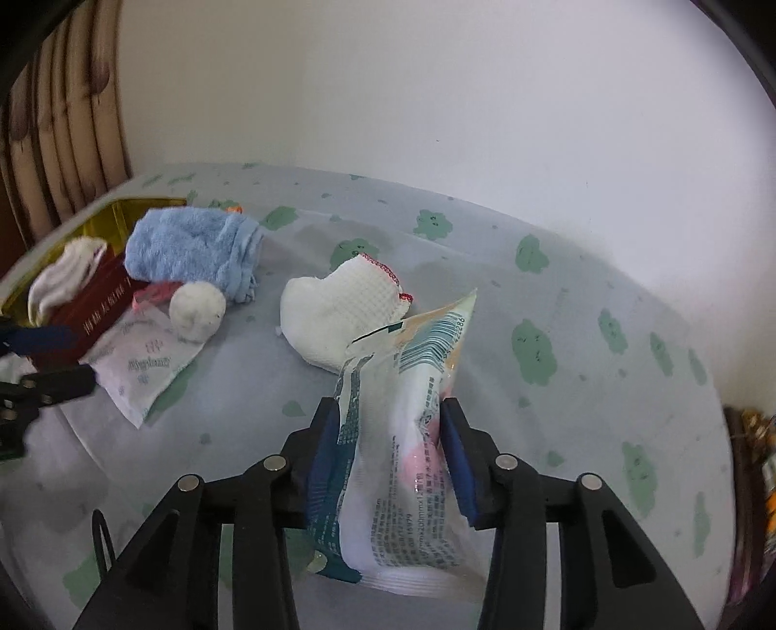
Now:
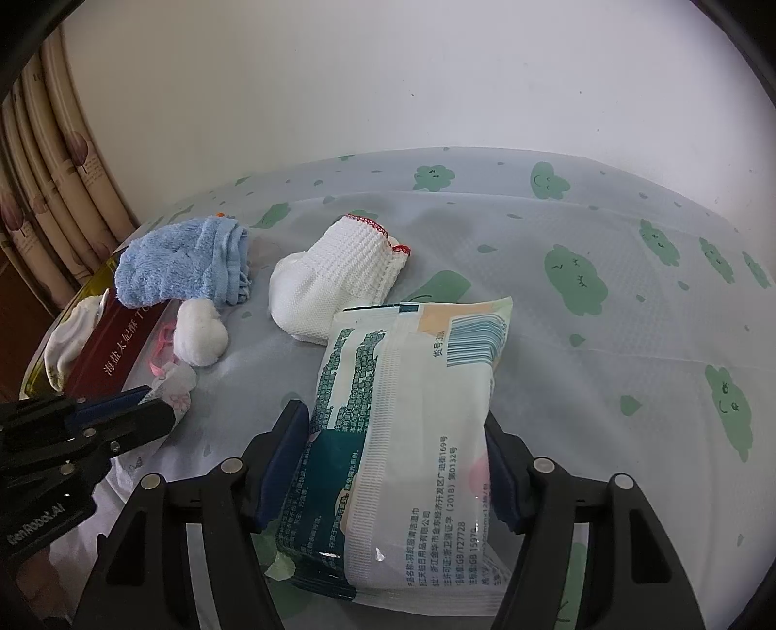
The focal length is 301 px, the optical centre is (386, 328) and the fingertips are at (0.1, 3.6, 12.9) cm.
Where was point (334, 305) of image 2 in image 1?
[347, 341]
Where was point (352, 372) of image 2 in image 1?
[349, 394]
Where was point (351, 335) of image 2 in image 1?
[352, 361]
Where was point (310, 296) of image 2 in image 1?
[326, 327]
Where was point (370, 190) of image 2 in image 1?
[375, 222]
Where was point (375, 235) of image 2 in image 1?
[389, 283]
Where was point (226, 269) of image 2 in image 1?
[240, 269]
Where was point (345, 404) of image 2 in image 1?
[344, 422]
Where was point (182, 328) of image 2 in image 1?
[178, 305]
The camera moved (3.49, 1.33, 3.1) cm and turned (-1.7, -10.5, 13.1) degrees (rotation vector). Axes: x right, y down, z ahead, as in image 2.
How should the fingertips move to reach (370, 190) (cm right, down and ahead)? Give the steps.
Match in image 1: (375, 222)
Lens distortion: small
Corrected for the turn = (375, 222) rotated by (1.7, 10.5, -13.1) degrees = (405, 211)
Shift in x = 405 - 370 = 35 px
Pixels from centre = 405 - 386 = 19 px
Depth = (focal length × move right - pixels from centre × move ahead) / shift = (301 × 3.49 - 19 × 3.1) / 35 = (1050.49 - 58.9) / 35 = 991.59 / 35 = 28.3 cm
Right of the camera ≈ -1.7 cm
Down from the camera ≈ -14.1 cm
Offset = (right, down, depth) - fingertips = (-1.7, -14.1, 28.3) - (0.1, 3.6, 12.9) = (-1.8, -17.7, 15.4) cm
Between the fingers? no
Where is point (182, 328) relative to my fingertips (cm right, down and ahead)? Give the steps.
Match in image 1: (178, 305)
Lens distortion: too large to triangulate
Estimated depth ≈ 15.5 cm
Right of the camera ≈ -12.7 cm
Down from the camera ≈ 0.0 cm
Offset = (right, down, depth) - fingertips = (-12.7, 0.0, 15.5) - (0.1, 3.6, 12.9) = (-12.8, -3.6, 2.6) cm
Between the fingers? no
